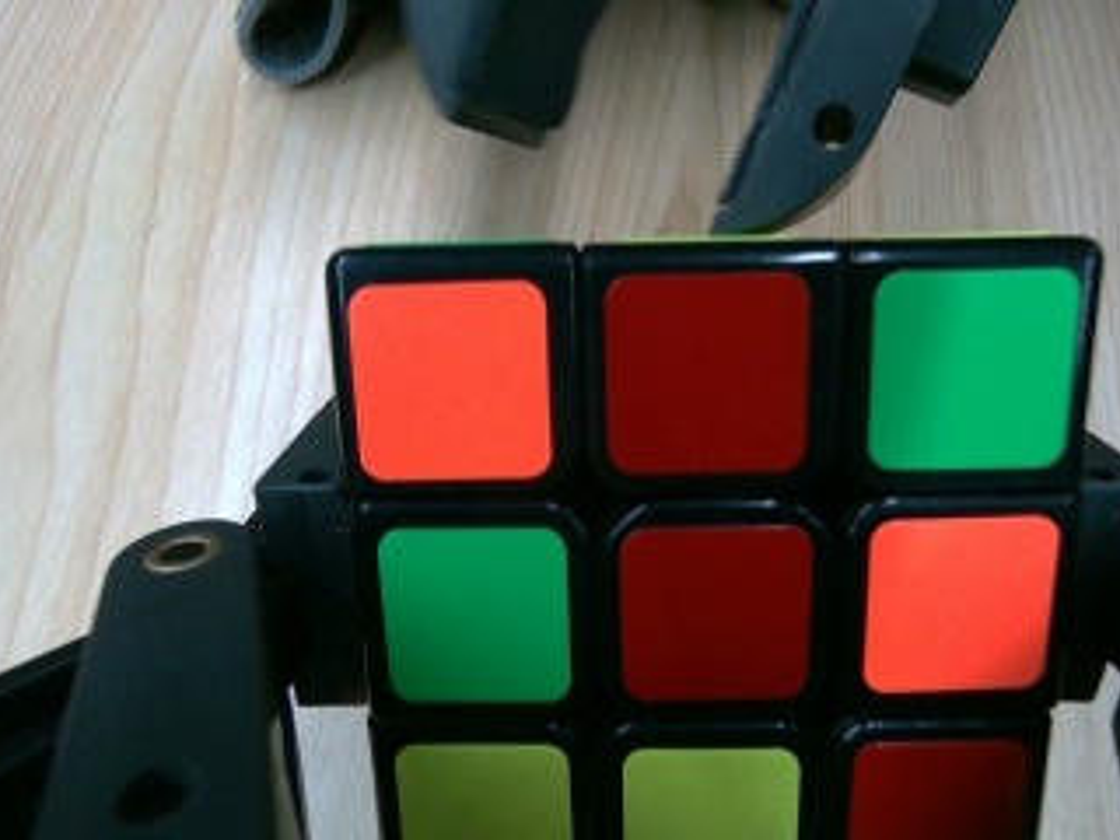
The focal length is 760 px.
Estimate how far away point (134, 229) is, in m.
0.162
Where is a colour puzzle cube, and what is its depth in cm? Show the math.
Pixel: (712, 449)
Endpoints: (355, 539), (1069, 539)
Apparent span = 1069 - 355 = 714 px
True span ≈ 5.0 cm
Distance = focal length × true span / apparent span = 760 × 5.0 / 714 = 5.3 cm
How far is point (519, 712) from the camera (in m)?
0.056
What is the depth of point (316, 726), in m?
0.117
